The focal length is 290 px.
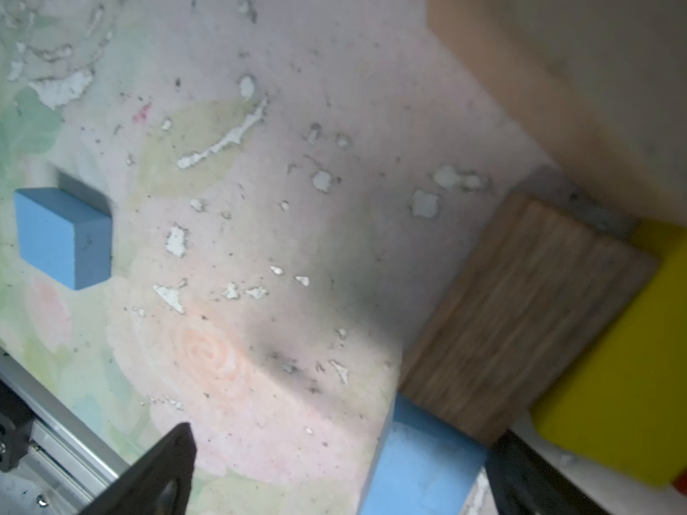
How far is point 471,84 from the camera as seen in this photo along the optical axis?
0.073 metres

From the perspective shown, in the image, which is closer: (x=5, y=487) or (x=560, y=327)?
(x=560, y=327)

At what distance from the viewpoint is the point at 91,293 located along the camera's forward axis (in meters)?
0.130

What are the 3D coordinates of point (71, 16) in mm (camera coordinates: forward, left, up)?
(95, 91, 75)

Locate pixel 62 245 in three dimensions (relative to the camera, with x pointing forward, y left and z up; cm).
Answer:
(10.5, 10.7, 0.4)

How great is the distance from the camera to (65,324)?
14.2cm

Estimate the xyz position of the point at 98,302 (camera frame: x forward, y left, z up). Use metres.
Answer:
(0.130, 0.116, -0.020)

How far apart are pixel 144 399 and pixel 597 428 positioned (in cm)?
18.0

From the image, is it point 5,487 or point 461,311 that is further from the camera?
point 5,487

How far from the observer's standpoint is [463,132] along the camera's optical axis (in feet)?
0.249

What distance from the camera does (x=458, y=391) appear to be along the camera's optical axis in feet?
0.262

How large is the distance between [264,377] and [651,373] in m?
0.114

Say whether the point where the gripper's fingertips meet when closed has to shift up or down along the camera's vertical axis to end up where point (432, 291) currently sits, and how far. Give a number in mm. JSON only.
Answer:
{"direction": "up", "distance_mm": 44}

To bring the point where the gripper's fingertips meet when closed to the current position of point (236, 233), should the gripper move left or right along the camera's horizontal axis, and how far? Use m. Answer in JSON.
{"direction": "left", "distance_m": 0.034}

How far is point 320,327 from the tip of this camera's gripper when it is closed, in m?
0.032

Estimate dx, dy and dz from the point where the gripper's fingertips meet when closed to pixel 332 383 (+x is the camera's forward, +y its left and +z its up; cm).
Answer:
(1.4, 0.1, 0.9)

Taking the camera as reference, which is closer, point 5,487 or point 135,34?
point 135,34

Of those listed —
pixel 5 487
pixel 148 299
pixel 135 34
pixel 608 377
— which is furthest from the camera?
pixel 5 487

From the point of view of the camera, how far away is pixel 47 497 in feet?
0.629

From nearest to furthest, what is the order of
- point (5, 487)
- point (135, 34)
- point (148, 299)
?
point (135, 34) → point (148, 299) → point (5, 487)

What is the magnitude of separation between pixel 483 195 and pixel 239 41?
0.079 metres

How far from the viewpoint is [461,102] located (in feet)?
0.244

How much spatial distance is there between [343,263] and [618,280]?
0.065 meters

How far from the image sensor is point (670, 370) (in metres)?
0.065

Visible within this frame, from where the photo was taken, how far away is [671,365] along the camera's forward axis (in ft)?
0.213

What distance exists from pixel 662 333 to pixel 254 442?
0.462 feet

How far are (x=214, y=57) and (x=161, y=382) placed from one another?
131 millimetres
